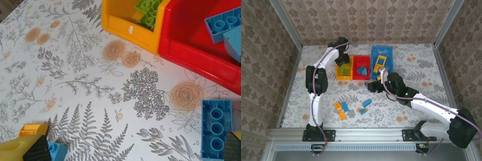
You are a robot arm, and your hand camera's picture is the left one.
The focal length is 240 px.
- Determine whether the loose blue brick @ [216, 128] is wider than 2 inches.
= No.
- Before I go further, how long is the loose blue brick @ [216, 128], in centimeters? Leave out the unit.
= 6
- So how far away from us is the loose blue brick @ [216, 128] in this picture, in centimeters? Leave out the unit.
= 26
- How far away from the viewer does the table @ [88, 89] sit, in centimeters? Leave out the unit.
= 37
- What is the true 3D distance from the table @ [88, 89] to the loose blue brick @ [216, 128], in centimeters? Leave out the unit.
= 20
